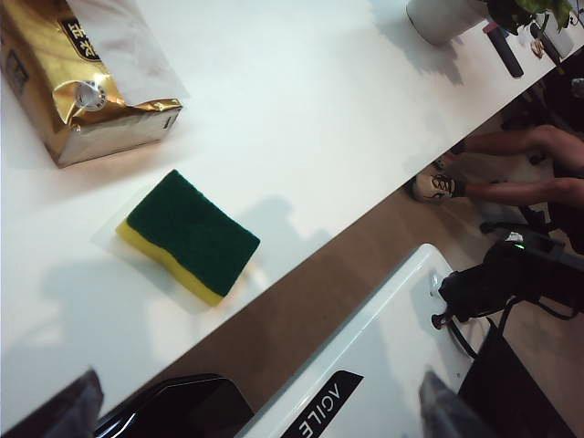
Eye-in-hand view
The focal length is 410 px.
The sideways correction needed to align the end effector with the tissue pack is 15.3 cm to the left.
Aligning the TCP with the sponge requires a shift to the left.
Measured in the wrist cam image, the tissue pack's vertical distance from the end effector's aim line is 1.7 cm up.
